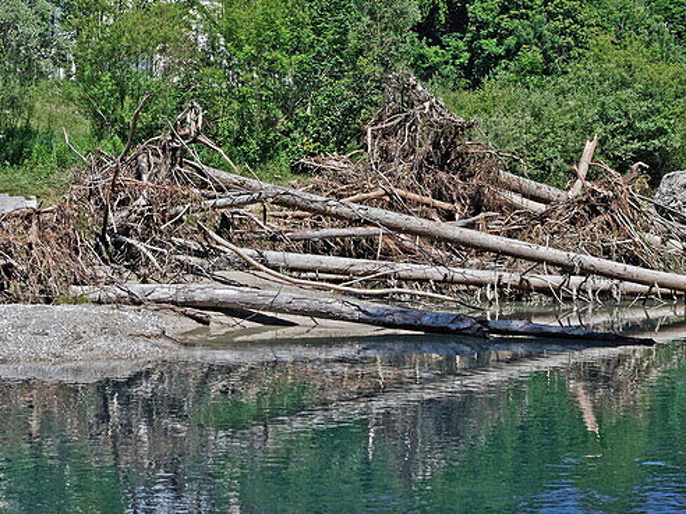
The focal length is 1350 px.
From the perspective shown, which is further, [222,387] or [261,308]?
[261,308]

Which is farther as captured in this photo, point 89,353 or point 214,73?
point 214,73

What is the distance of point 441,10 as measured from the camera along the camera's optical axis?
204ft

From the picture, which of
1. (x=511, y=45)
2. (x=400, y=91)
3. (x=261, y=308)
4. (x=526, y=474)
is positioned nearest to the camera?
(x=526, y=474)

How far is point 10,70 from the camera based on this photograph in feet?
124

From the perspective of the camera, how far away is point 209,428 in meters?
11.7

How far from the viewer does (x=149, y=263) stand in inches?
696

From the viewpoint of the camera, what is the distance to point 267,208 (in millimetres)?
19170

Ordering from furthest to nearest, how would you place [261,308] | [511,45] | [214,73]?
1. [511,45]
2. [214,73]
3. [261,308]

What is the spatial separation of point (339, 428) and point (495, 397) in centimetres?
198

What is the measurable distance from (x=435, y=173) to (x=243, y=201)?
3.20 metres

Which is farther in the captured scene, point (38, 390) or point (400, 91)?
point (400, 91)

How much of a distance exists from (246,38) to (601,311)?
20.9 m

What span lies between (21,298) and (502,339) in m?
6.01

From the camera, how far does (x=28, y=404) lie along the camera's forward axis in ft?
41.1

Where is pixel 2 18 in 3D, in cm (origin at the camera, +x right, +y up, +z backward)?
(-949, 663, -3698)

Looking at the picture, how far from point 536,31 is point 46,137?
90.2ft

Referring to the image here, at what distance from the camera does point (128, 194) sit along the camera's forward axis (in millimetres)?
18073

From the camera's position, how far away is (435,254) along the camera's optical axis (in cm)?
1869

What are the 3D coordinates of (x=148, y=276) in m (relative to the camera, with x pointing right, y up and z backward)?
(-2.51, -0.25, -17.42)

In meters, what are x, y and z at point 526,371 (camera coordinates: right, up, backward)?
(1.92, -1.19, -14.38)

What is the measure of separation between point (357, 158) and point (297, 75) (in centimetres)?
1492

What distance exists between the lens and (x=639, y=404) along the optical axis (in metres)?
12.7
